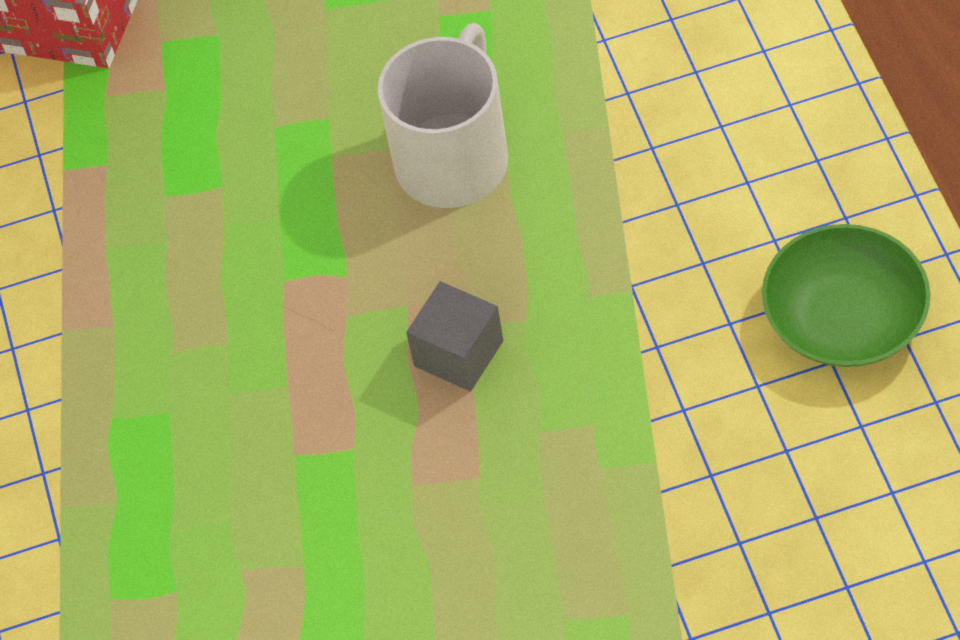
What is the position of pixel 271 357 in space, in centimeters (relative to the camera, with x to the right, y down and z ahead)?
(-14.2, 2.6, 166.0)

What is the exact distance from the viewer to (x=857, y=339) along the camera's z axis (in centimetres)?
162.0

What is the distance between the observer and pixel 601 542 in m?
1.563

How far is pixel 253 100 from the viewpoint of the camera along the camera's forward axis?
5.836 feet

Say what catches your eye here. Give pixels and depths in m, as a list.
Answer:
- bowl (846, 295): 1.639 m

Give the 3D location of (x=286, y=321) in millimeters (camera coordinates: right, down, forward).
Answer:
(-133, 1, 1675)

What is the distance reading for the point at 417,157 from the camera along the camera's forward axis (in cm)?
166.7

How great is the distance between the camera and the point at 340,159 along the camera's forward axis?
5.719ft

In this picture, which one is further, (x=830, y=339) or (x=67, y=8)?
(x=67, y=8)

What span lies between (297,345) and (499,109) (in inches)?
8.39

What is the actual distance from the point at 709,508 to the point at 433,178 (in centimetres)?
30.6

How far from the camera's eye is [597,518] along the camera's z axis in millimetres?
1572

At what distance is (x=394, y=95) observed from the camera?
1.697m

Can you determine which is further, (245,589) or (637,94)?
(637,94)

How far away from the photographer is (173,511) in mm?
1604

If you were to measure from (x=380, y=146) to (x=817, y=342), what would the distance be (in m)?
0.351

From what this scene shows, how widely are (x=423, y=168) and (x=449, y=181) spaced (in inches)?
0.86
